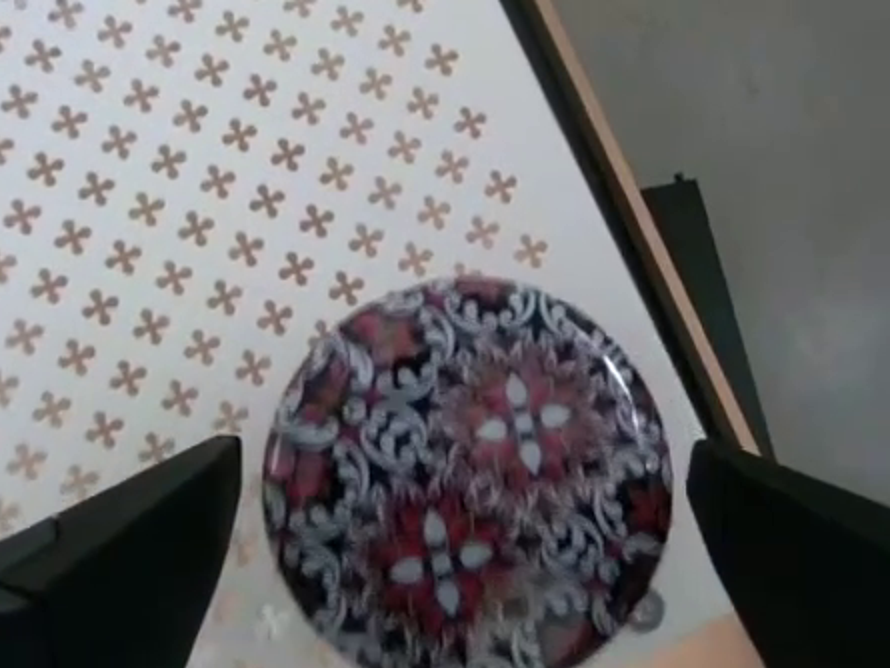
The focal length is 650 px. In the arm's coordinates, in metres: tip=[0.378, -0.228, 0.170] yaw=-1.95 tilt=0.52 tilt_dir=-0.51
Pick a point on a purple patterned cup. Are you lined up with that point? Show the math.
Purple patterned cup: at (463, 509)
Spot straight below the gripper: (474, 468)
Gap right in the image: about -0.004 m
Gap up in the image: about -0.006 m
Image right, in the arm's axes = (cos(yaw), sin(yaw)) = (cos(-1.95), sin(-1.95)) = (-0.370, -0.929)
Image up, in the arm's axes = (-sin(yaw), cos(yaw)) = (0.929, -0.370)
Move = gap right * image right + gap up * image up = -0.004 * (-0.370, -0.929) + (-0.006) * (0.929, -0.370) = (-0.004, 0.006) m
Goal = tip + move = (0.378, -0.228) + (-0.004, 0.006) = (0.374, -0.222) m
Length of the move = sqrt((-0.004)^2 + 0.006^2) = 0.007 m
Lined up (within 0.02 m)? 0.007 < 0.02, so yes
